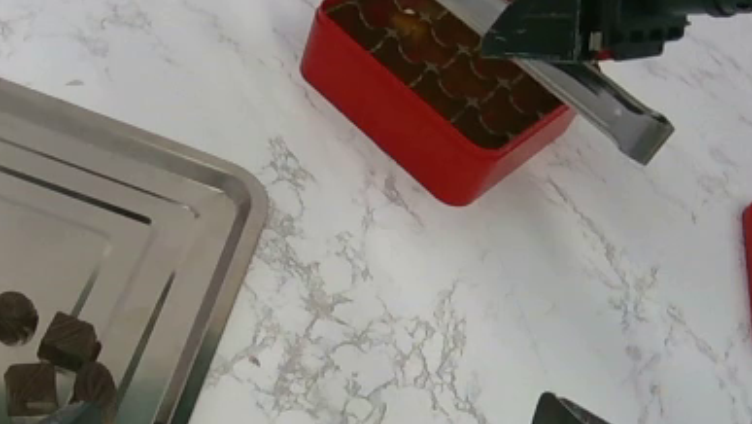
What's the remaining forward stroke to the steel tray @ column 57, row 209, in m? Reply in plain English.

0.290 meters in the pointing direction.

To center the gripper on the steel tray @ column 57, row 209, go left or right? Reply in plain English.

Easy: left.

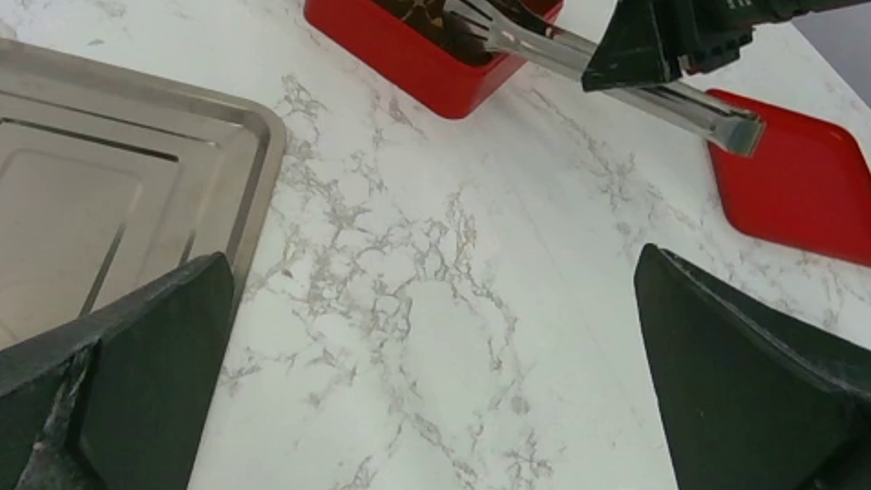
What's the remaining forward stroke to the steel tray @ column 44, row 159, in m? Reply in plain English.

0.237 meters in the pointing direction.

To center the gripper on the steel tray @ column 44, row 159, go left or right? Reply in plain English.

Easy: left.

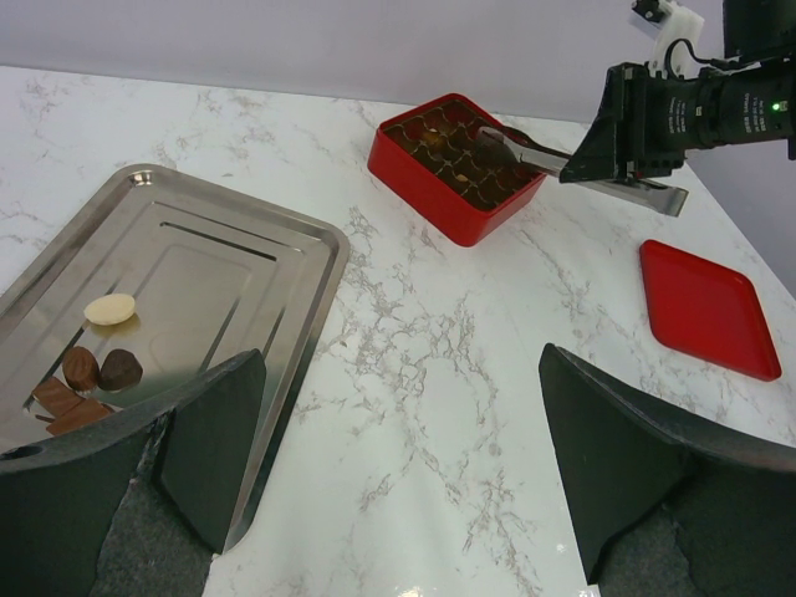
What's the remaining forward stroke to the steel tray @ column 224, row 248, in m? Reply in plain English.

0.282 meters in the pointing direction.

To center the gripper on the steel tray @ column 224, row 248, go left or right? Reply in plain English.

Easy: left.

